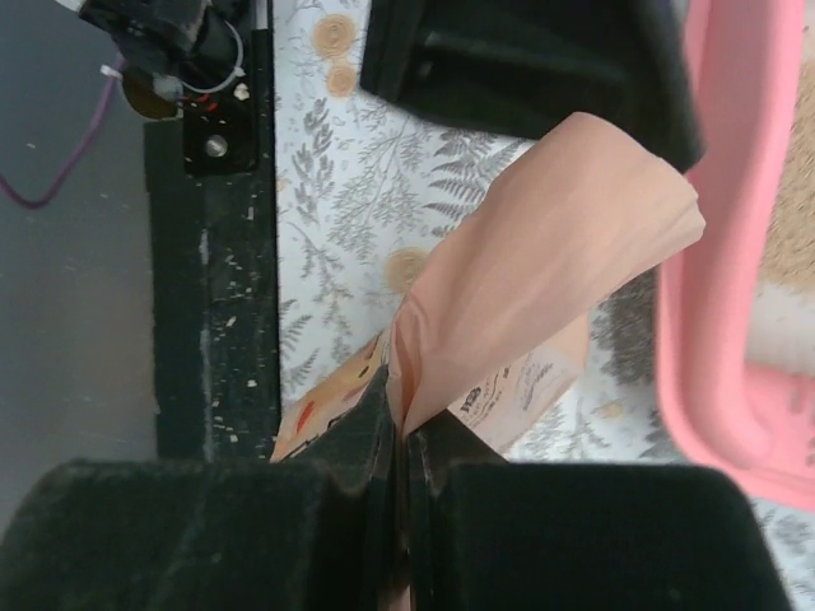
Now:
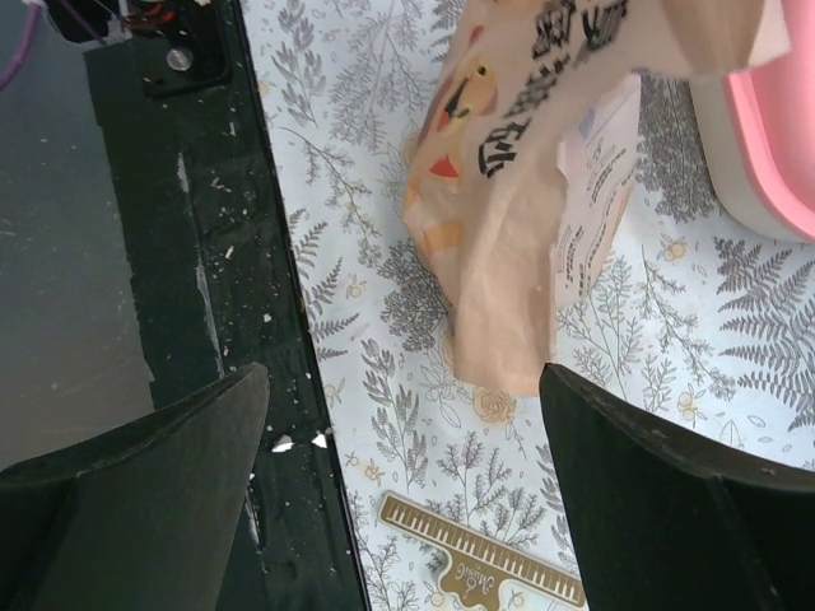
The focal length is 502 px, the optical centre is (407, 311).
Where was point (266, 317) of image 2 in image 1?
[251, 383]
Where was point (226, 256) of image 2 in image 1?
[228, 324]
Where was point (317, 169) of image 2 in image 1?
[312, 267]
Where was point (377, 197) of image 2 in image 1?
[356, 303]
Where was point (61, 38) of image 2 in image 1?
[129, 108]
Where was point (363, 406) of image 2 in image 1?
hidden
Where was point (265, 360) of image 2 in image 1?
[245, 418]
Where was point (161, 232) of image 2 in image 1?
[181, 293]
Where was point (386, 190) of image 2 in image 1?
[365, 298]
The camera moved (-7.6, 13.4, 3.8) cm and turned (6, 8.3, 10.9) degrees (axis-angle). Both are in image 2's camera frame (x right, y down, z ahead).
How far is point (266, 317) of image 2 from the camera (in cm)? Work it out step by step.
Match in image 1: (251, 383)
Lens distortion: small
With the camera's turn undone = (251, 383) rotated by (-6, -8.3, -10.9) degrees = (186, 481)
Shift in y = 481 − 317 = 164 px
Pixels from centre = 481 − 311 = 170 px
Depth = (focal length × move down − pixels from centre × move ahead) / shift = (502 × 13.4 − 170 × 3.8) / 164 = (6726.8 − 646) / 164 = 6080.8 / 164 = 37.1 cm
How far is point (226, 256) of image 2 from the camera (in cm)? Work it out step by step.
Match in image 1: (228, 324)
Lens distortion: small
With the camera's turn undone = (228, 324) rotated by (-6, -8.3, -10.9) degrees = (150, 423)
Shift in y = 423 − 256 = 167 px
Pixels from centre = 423 − 311 = 112 px
Depth = (focal length × move down − pixels from centre × move ahead) / shift = (502 × 13.4 − 112 × 3.8) / 167 = (6726.8 − 425.6) / 167 = 6301.2 / 167 = 37.7 cm
